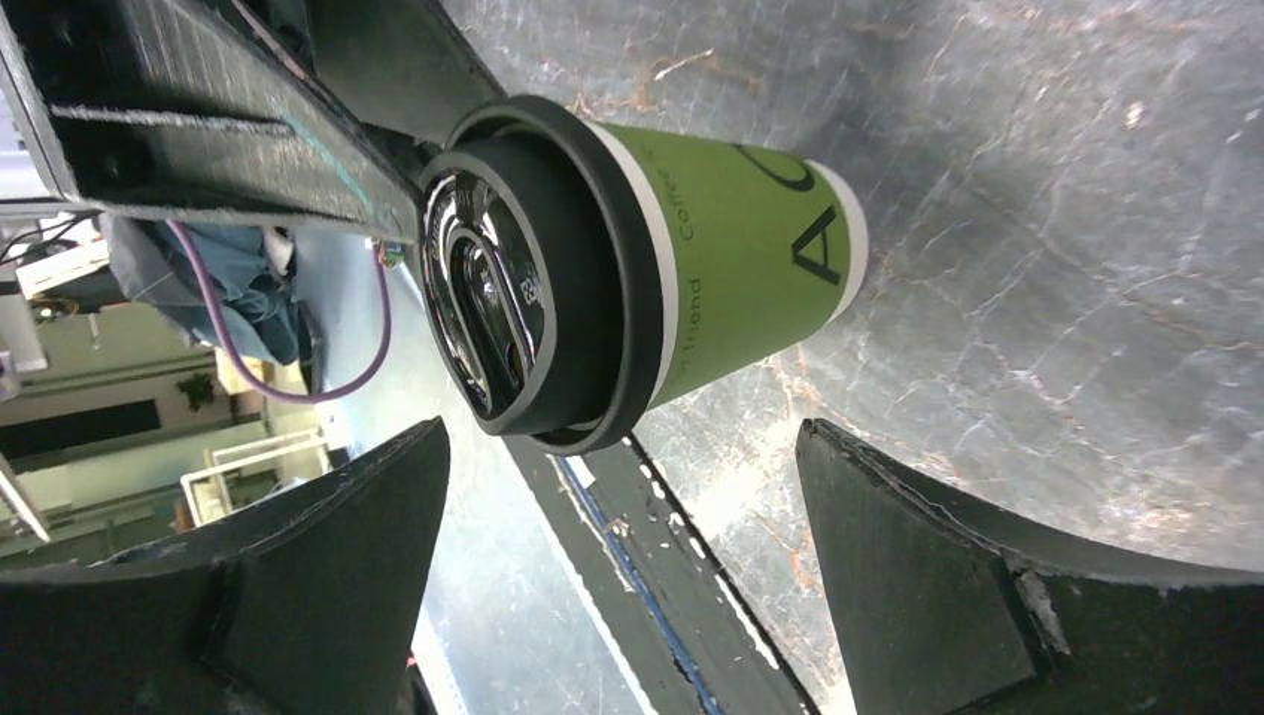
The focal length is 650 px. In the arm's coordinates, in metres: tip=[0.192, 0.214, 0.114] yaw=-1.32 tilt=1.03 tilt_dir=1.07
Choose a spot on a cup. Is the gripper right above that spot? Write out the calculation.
Cup: pixel (731, 253)
Going straight down, the gripper lands at: (621, 432)
Offset right in the picture ≈ 0.005 m
Offset up in the picture ≈ 0.039 m
Picture right, in the arm's axes = (cos(yaw), sin(yaw)) = (cos(-1.32), sin(-1.32)) = (0.248, -0.969)
Picture up, in the arm's axes = (-sin(yaw), cos(yaw)) = (0.969, 0.248)
Move = offset right × picture right + offset up × picture up = 0.005 × (0.248, -0.969) + 0.039 × (0.969, 0.248) = (0.039, 0.005) m
Target = tip + move = (0.192, 0.214) + (0.039, 0.005) = (0.231, 0.219) m
Length of the move = √(0.039² + 0.005²) = 0.039 m
Lined up (within 0.02 m)? 0.039 ≥ 0.02, so no
